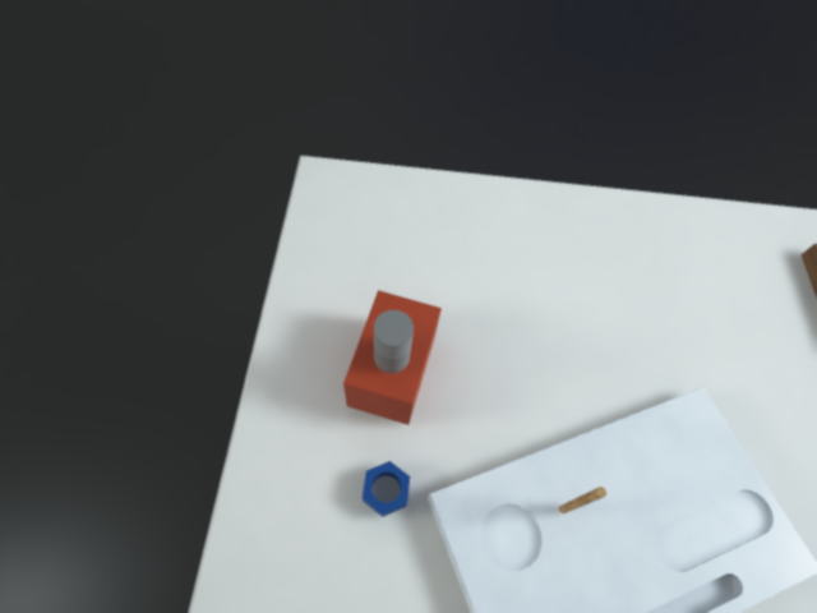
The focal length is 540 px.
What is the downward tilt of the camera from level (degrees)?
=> 62
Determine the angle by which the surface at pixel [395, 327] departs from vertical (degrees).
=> 90
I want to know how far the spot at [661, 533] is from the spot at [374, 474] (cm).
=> 16.5
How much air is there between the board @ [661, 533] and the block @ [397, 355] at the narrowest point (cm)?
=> 4.4
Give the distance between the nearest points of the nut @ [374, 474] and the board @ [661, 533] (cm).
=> 1.2
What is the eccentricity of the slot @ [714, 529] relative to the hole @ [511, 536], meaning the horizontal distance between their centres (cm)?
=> 11.5
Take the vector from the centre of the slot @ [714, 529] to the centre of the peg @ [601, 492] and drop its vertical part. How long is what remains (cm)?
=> 8.5
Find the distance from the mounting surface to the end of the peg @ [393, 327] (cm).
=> 3.9
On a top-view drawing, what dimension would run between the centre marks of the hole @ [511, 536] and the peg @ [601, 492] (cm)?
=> 3.4
